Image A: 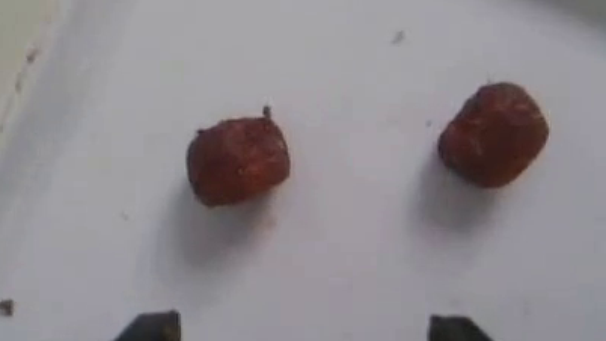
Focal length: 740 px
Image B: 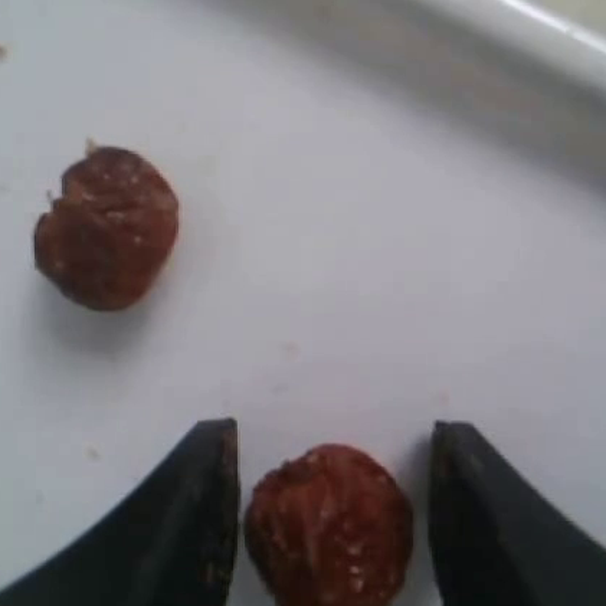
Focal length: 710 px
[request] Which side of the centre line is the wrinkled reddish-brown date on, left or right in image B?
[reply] left
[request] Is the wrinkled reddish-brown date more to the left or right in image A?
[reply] right
